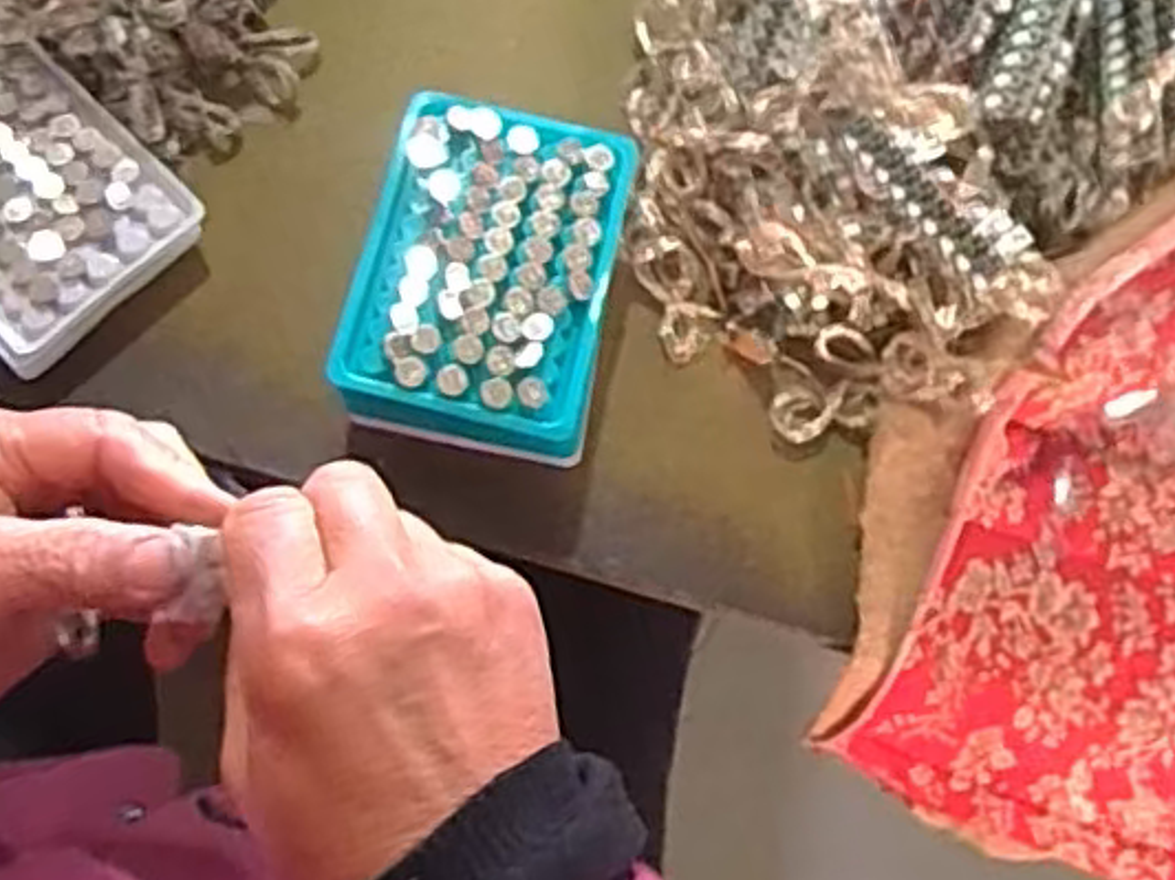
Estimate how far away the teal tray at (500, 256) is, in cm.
50.2
